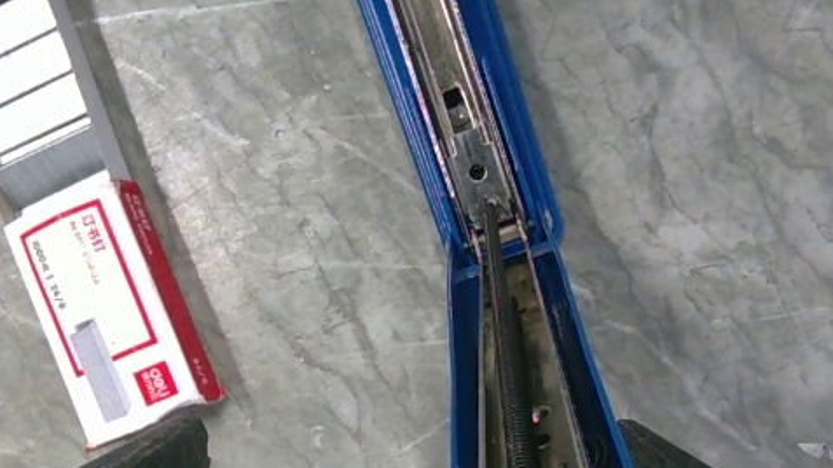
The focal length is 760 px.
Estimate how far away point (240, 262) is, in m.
0.220
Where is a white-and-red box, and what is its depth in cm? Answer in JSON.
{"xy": [86, 241], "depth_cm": 20.7}
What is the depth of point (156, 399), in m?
0.207
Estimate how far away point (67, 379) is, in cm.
21.1
